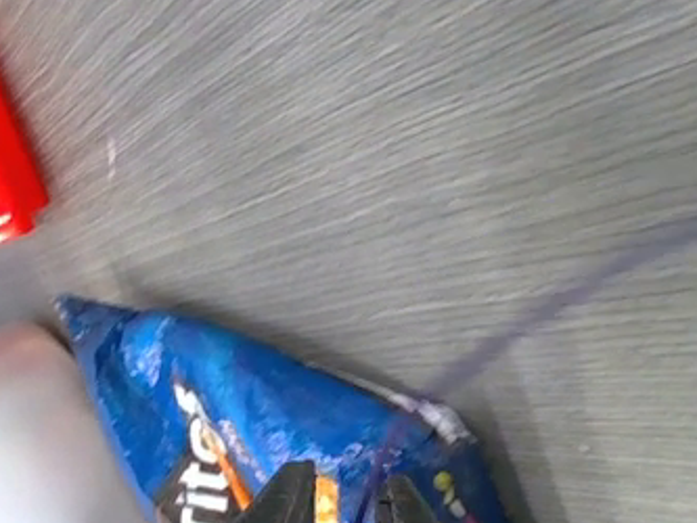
Find the distance between the blue chip bag near <208, 408> and the camera.
[A] 54 cm [B] 37 cm
Answer: B
Is the blue chip bag near <208, 408> right of the gripper or left of it?
[A] right [B] left
Answer: B
